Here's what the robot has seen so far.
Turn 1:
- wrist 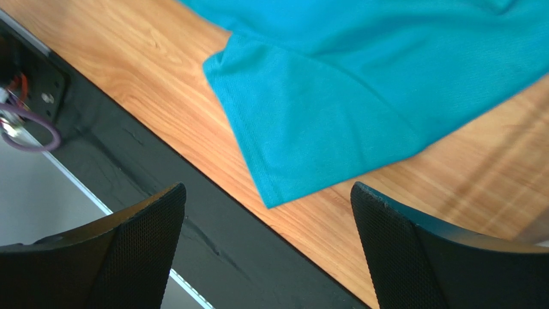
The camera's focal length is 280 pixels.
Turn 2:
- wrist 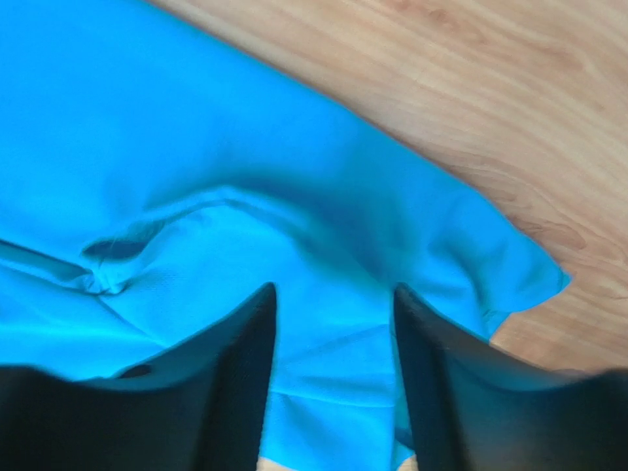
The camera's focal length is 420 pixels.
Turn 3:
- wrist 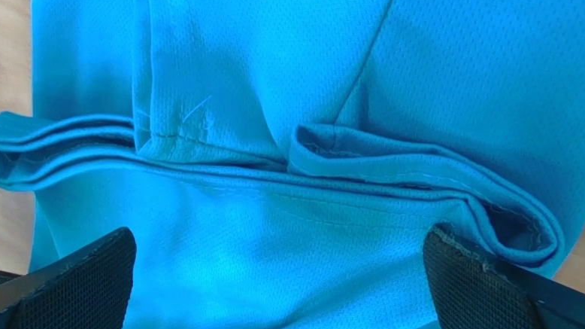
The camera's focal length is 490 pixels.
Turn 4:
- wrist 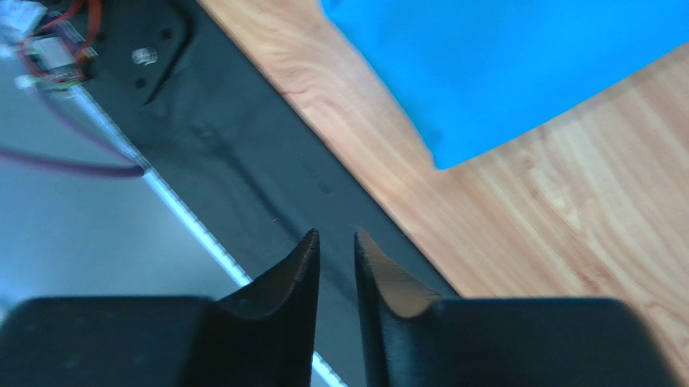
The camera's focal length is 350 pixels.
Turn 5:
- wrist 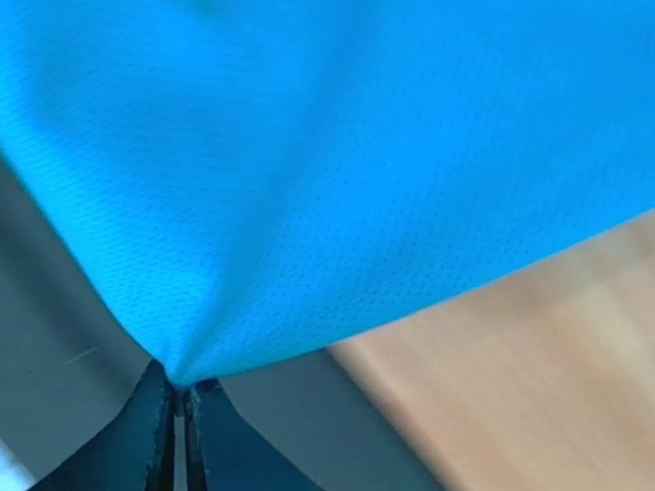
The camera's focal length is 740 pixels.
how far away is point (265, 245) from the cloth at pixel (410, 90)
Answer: 3.9cm.
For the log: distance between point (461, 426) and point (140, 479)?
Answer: 12.5cm.
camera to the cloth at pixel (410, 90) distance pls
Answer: 14.3cm.
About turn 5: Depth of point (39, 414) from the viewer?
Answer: 21.0cm.
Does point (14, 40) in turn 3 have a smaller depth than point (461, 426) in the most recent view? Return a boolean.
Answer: False
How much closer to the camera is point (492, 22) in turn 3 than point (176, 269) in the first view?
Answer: 18.6cm.
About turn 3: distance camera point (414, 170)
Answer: 13.5cm.
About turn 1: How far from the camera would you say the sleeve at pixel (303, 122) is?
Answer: 23.5cm.
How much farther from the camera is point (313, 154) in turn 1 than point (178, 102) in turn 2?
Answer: 4.1cm.
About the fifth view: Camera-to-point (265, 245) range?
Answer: 13.7cm.
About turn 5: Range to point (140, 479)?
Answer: 7.9cm.
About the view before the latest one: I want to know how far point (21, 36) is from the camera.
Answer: 25.5cm.
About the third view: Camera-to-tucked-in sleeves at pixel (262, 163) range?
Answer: 16.1cm.
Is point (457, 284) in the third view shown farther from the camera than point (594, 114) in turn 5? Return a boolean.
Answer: False
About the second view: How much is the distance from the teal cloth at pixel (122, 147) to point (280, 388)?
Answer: 14.9cm.
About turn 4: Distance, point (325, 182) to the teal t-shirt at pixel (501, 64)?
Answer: 11.2cm.
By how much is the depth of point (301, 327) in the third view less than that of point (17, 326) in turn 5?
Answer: 3.2cm.
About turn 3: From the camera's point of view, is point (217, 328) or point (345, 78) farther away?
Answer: Point (217, 328).
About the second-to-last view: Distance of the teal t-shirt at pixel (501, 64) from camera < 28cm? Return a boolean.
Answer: True
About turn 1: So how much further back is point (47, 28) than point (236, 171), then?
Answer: 6.7cm.
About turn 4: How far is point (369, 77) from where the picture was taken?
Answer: 18.3cm.
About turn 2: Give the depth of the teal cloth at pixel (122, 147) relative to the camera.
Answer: 20.2cm.
